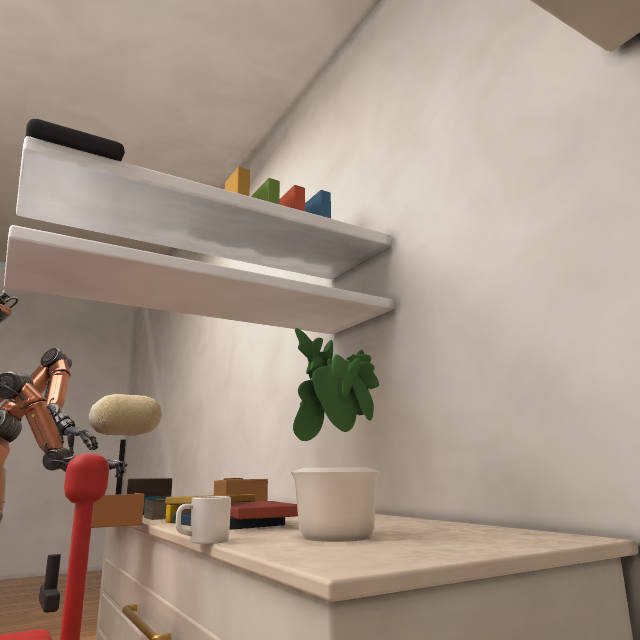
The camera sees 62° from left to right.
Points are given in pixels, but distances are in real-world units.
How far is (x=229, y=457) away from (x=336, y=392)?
83.56 inches

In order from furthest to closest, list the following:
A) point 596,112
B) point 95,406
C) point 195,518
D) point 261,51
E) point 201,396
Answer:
point 201,396 → point 261,51 → point 95,406 → point 596,112 → point 195,518

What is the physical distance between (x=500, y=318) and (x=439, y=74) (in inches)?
39.36

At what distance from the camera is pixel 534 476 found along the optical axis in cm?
140.2

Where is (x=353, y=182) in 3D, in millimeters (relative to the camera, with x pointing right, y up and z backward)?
(152, 624, -2397)

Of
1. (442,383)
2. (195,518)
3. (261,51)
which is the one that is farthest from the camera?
(261,51)

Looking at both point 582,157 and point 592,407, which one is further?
point 582,157

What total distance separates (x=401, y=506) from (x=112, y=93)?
2.669m

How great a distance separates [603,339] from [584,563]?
51.7 centimetres

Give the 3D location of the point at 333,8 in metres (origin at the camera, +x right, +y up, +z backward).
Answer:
(0.062, 1.441, -2.446)

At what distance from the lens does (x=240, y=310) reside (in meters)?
2.001

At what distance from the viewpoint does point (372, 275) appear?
7.118ft

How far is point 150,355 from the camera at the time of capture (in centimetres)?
531.7

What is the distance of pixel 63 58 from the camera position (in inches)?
107.29

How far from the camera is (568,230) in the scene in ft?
4.640

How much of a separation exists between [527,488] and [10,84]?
10.551 ft

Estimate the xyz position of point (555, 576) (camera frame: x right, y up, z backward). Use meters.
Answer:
(0.465, -0.506, -1.044)

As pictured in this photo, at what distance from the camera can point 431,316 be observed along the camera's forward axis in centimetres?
183.1

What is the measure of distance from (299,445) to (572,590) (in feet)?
5.116

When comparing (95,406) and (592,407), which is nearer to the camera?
(592,407)

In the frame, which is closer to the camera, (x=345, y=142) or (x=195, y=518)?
(x=195, y=518)

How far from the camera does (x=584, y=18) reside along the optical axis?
4.080 feet

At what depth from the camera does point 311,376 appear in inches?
54.12
